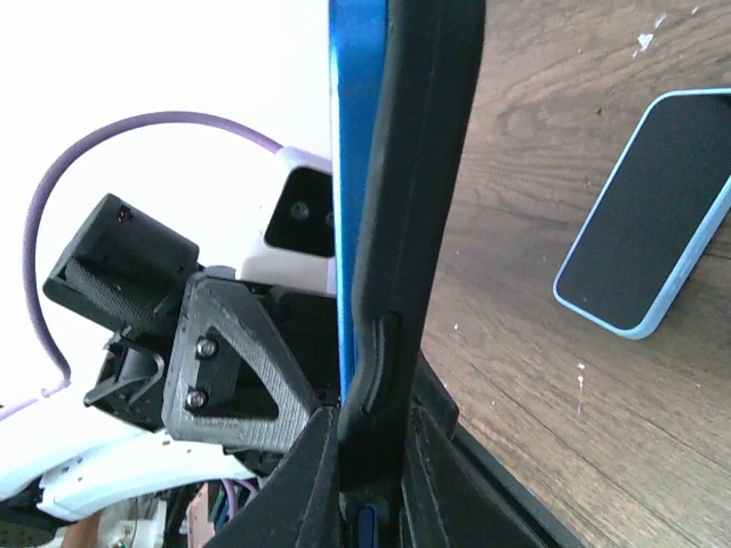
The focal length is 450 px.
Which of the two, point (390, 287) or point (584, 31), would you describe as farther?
point (584, 31)

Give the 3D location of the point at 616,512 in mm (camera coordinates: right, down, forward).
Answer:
(140, 132, 244)

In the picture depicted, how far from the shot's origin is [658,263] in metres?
0.26

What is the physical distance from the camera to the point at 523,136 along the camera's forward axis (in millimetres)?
419

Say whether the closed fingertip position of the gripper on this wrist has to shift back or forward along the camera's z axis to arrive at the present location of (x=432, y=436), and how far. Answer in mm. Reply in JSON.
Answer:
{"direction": "back", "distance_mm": 19}

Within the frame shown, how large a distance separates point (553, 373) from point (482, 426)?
7.6 cm

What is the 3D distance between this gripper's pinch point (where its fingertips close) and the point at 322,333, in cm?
11.3

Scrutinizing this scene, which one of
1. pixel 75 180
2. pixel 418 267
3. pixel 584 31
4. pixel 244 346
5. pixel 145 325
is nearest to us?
pixel 418 267

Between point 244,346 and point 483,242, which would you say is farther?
point 483,242

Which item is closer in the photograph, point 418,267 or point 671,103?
point 418,267

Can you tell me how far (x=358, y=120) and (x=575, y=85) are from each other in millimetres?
392

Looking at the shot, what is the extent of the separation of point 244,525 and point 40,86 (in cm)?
67.5

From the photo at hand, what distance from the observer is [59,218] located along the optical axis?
0.59 meters

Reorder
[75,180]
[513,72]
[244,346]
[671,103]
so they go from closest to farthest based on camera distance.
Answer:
[244,346] → [671,103] → [513,72] → [75,180]

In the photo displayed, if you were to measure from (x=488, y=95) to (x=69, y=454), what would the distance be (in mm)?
536

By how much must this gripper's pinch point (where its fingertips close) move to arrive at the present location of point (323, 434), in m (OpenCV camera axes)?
(-0.008, -0.007, -0.018)

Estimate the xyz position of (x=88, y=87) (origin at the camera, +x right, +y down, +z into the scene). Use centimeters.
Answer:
(-34.9, -23.7, 56.0)

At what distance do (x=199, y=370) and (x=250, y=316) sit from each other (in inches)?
1.33

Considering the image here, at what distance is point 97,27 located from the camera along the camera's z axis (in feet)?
1.80

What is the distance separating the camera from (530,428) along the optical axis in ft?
1.02

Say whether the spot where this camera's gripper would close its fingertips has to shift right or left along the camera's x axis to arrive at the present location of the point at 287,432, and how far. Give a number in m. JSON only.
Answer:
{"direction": "left", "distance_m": 0.026}

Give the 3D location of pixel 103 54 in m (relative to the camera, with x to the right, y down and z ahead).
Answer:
(-0.328, -0.278, 0.556)

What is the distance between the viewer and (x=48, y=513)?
15.81 inches

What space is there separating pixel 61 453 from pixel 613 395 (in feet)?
1.35

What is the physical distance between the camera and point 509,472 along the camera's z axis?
1.033 feet

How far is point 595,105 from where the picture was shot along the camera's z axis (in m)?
0.35

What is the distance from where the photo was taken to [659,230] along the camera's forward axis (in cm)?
26.1
